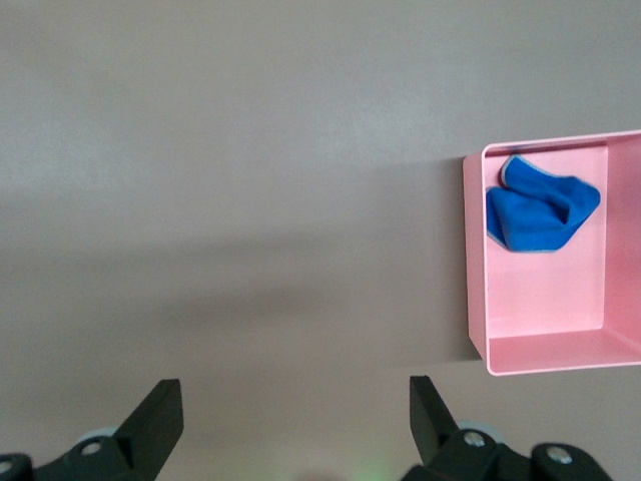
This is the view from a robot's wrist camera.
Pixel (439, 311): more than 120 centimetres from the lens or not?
no
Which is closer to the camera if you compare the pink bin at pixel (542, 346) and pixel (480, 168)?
pixel (480, 168)
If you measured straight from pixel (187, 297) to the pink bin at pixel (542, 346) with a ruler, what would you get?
57.1 centimetres
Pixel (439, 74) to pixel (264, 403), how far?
60.2 centimetres
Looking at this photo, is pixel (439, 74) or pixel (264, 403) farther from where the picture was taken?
pixel (264, 403)
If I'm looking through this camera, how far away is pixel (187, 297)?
63.7 centimetres
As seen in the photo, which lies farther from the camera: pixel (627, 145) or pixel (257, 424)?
pixel (257, 424)
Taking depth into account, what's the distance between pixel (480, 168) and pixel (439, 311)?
24.4 centimetres
